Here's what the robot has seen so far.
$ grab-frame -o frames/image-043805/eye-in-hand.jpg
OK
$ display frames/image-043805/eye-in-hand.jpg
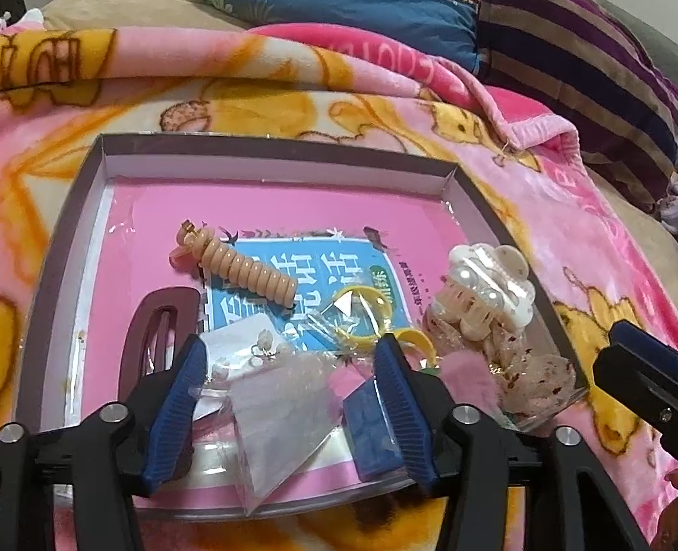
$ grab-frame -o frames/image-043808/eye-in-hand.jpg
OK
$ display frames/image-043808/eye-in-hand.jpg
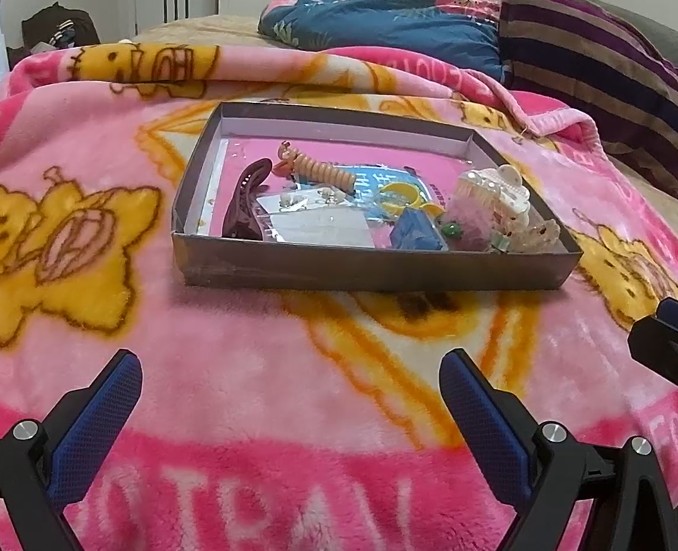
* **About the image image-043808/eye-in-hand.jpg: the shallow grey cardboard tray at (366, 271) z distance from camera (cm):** 22.0
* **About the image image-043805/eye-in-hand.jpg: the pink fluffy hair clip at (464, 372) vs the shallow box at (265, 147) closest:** pink fluffy hair clip
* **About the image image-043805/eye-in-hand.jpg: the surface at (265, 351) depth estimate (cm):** 17.2
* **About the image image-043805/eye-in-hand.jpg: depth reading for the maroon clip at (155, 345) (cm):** 15.5
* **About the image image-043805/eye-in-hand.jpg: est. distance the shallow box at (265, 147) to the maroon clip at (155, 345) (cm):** 16.6
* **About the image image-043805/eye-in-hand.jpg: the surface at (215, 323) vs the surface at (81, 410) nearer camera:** surface at (81, 410)
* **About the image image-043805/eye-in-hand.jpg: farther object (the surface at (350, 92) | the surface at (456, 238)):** surface at (350, 92)
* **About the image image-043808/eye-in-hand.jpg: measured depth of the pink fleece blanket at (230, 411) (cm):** 16.1
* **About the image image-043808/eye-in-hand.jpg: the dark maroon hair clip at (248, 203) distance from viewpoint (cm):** 23.1
